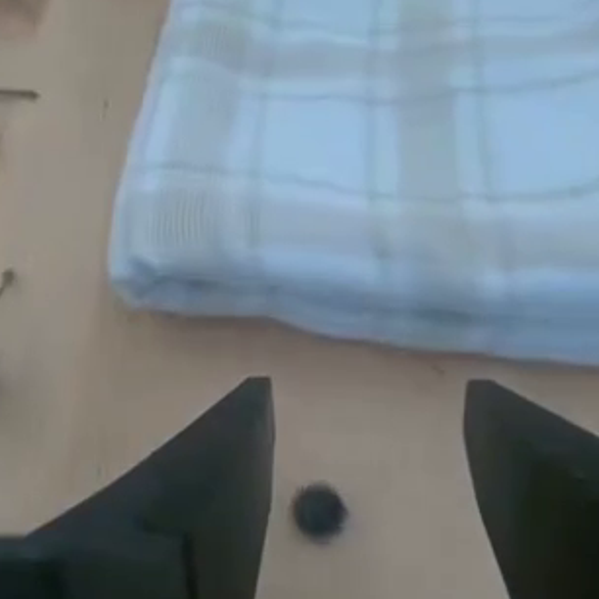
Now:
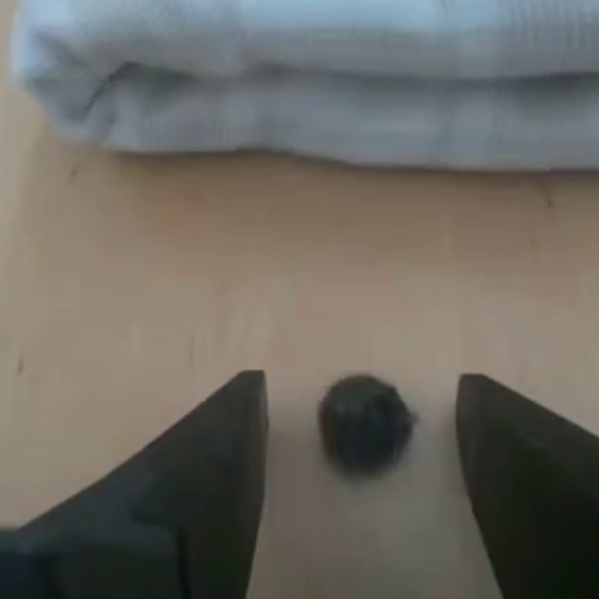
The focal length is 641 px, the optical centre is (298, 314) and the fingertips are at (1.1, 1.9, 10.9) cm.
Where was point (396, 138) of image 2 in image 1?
[350, 325]
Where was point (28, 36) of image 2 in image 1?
[124, 259]
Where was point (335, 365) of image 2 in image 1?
[303, 472]
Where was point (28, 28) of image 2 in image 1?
[125, 255]
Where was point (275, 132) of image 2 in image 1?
[272, 312]
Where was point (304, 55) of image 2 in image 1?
[298, 288]
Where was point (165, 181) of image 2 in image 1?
[193, 330]
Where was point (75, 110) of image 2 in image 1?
[140, 291]
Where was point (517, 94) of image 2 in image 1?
[425, 316]
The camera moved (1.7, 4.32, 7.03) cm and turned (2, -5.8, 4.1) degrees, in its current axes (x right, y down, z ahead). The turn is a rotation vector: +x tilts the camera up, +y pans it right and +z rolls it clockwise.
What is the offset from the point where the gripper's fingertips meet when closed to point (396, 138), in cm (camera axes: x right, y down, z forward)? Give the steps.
Match in image 1: (350, 325)
Lens distortion: small
With the camera's turn undone = (350, 325) rotated by (-2, 5.8, -4.1) degrees = (418, 342)
Shift in y = 342 - 138 = 204 px
Pixels from centre = 342 - 314 = 28 px
Depth = (focal length · move down - pixels from centre · move ahead) / shift = (641 · 4.32 - 28 · 7.03) / 204 = (2769.12 - 196.84) / 204 = 2572.28 / 204 = 12.6 cm
Right of the camera = (x - centre x) · depth / focal length = (396 - 298) · 12.6 / 641 = 1.9 cm
Down from the camera = (y - centre y) · depth / focal length = (138 - 314) · 12.6 / 641 = -3.5 cm
Offset = (right, down, depth) - fingertips = (1.9, -3.5, 12.6) - (1.1, 1.9, 10.9) = (0.8, -5.4, 1.7) cm
Is that point where the fingertips would close? no
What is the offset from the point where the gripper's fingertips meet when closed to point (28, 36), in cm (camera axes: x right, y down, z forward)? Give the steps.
Match in image 1: (124, 259)
Lens distortion: small
With the camera's turn undone = (124, 259) rotated by (-2, 5.8, -4.1) degrees = (190, 292)
Shift in y = 292 - 36 = 256 px
Pixels from centre = 292 - 314 = -22 px
Depth = (focal length · move down - pixels from centre · move ahead) / shift = (641 · 4.32 - (-22) · 7.03) / 256 = (2769.12 - (-154.66)) / 256 = 2923.78 / 256 = 11.4 cm
Right of the camera = (x - centre x) · depth / focal length = (28 - 298) · 11.4 / 641 = -4.8 cm
Down from the camera = (y - centre y) · depth / focal length = (36 - 314) · 11.4 / 641 = -4.9 cm
Offset = (right, down, depth) - fingertips = (-4.8, -4.9, 11.4) - (1.1, 1.9, 10.9) = (-5.9, -6.8, 0.5) cm
Is that point where the fingertips would close? no
